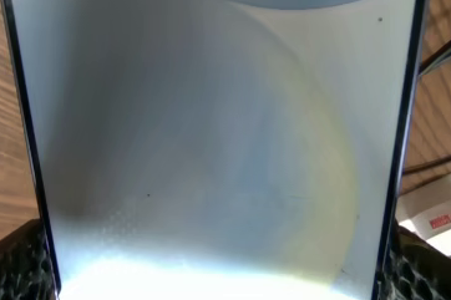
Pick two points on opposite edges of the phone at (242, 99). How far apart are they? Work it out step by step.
Real size ~ 7.5 cm
Edges: (20, 99), (410, 99)
Size in pixels = 410 - 20 = 390 px
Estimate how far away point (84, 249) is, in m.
0.089
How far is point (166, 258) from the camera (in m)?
0.090
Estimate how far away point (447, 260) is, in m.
0.073
